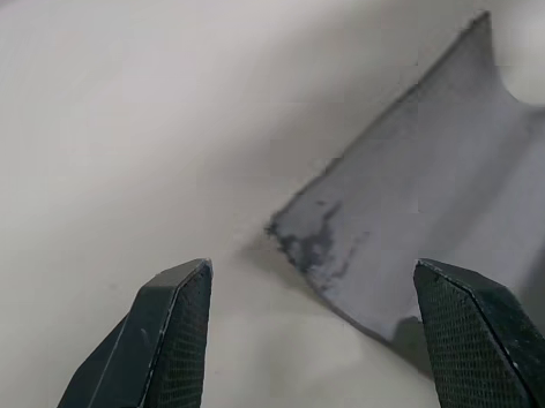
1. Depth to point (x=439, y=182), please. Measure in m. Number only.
0.203
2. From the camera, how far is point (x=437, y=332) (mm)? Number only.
93
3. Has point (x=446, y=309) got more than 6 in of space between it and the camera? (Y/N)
N
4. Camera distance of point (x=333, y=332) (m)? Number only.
0.168
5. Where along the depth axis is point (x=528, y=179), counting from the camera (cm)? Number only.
19.7
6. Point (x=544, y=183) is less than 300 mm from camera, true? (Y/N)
Y
